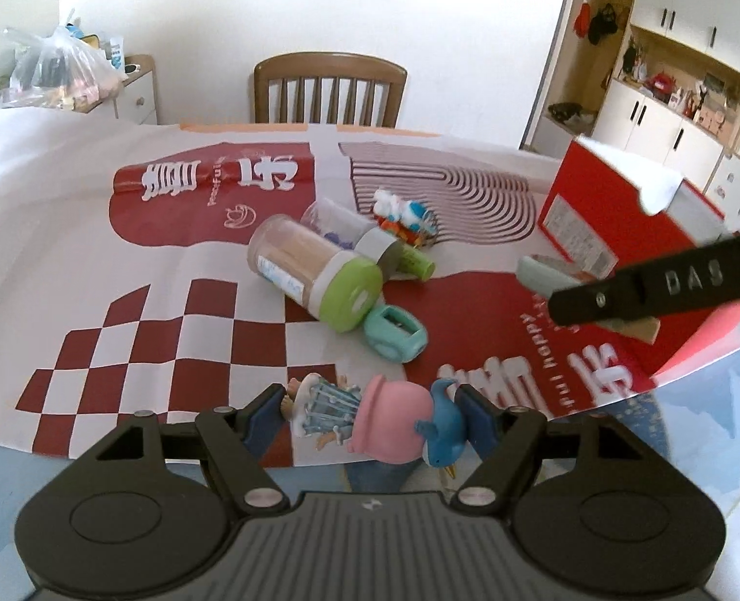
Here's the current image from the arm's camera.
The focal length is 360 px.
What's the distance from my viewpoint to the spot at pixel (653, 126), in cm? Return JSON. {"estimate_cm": 151.6}
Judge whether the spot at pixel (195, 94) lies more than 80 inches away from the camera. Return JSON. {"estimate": false}
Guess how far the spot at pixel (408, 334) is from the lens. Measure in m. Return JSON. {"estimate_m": 0.207}
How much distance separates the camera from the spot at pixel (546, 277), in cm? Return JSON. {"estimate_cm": 18.0}
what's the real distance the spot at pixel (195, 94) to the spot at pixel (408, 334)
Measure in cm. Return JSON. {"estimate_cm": 109.8}
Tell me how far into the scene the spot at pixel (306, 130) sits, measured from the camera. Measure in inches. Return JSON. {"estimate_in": 17.7}
